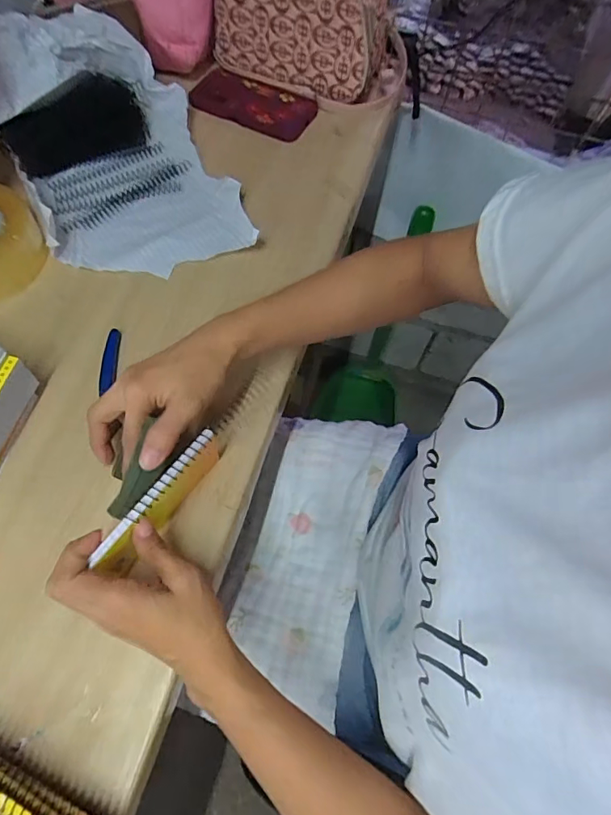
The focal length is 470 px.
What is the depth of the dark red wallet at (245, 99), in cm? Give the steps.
Edge pixels: (192, 87), (308, 127)
Real size ≈ 16.5 cm
Apparent size = sqrt((308 - 192)^2 + (127 - 87)^2) = 123 px
Distance = focal length * real size / apparent size = 470 * 16.5 / 123 = 63.0 cm
